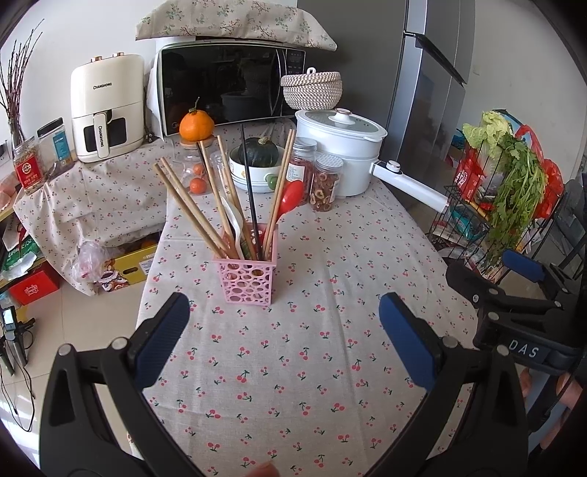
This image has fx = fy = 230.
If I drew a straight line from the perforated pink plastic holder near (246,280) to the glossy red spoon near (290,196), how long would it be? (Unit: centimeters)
Looks like 12.1 centimeters.

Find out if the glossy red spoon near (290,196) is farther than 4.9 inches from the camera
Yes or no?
Yes.

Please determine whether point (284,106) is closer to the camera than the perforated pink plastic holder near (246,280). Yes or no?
No.

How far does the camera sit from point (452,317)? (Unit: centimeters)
29.9 centimeters from the camera.

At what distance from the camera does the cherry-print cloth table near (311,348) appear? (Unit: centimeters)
It's roughly 27.3 centimeters from the lens.

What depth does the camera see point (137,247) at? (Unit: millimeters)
622 millimeters.

